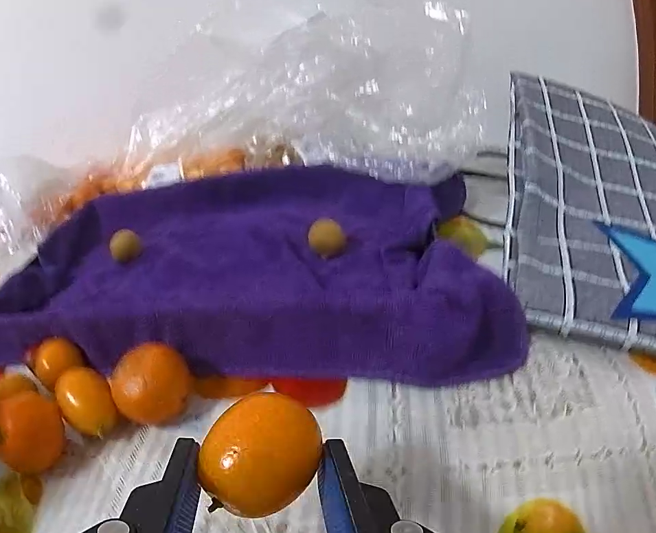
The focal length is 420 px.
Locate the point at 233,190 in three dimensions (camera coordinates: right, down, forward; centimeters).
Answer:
(-8.4, -7.2, 38.2)

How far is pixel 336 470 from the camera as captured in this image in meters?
0.094

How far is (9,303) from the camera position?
269 millimetres

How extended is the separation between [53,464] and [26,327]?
0.337ft

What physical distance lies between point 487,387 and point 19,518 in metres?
0.239

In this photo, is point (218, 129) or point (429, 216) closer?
point (429, 216)

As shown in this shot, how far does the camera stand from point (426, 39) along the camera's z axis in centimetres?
30.8

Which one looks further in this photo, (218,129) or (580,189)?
(218,129)

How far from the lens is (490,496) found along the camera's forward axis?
5.47 inches

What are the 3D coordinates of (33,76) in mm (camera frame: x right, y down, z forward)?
(-424, -319, 488)

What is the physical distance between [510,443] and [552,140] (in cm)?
27.0

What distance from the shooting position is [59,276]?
0.313m

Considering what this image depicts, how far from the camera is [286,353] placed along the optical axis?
20.4 centimetres

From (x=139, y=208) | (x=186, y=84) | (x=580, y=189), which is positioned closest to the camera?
(x=580, y=189)

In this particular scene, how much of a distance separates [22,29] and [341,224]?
0.578 metres

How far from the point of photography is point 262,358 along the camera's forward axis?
0.207 meters

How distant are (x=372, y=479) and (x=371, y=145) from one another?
286mm

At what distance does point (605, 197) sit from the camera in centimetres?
28.3

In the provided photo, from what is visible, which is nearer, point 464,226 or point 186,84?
point 464,226

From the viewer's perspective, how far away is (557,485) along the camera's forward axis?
0.137m

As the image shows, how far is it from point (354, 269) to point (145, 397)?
15.3 cm

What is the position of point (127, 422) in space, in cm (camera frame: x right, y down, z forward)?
(-10.3, 7.9, 19.1)

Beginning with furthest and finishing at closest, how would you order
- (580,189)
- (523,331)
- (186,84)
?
(186,84)
(580,189)
(523,331)
